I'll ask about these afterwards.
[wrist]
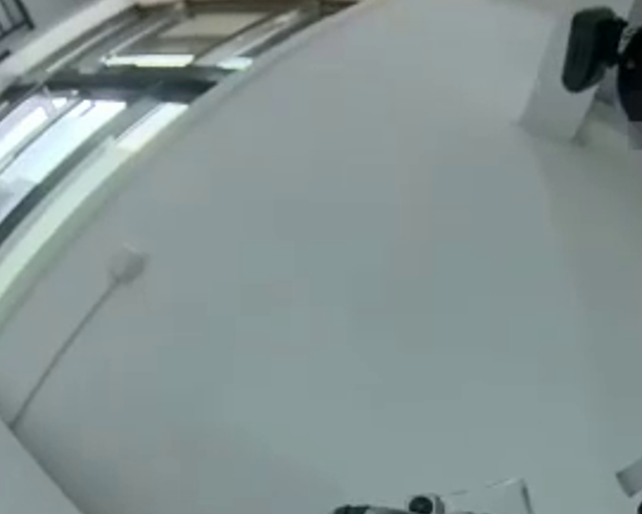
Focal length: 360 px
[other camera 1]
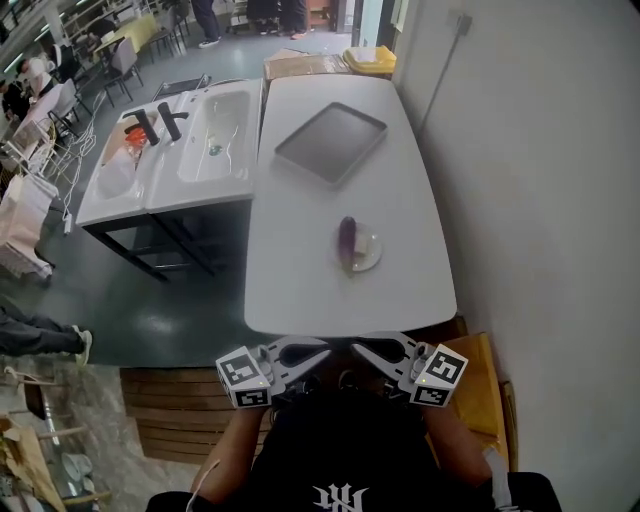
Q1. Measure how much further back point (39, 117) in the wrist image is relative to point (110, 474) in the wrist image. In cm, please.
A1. 192.0

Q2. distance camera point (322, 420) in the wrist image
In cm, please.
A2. 65.5

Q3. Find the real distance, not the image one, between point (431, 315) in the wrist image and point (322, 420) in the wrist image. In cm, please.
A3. 34.3

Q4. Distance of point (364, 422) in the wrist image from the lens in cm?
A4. 64.4

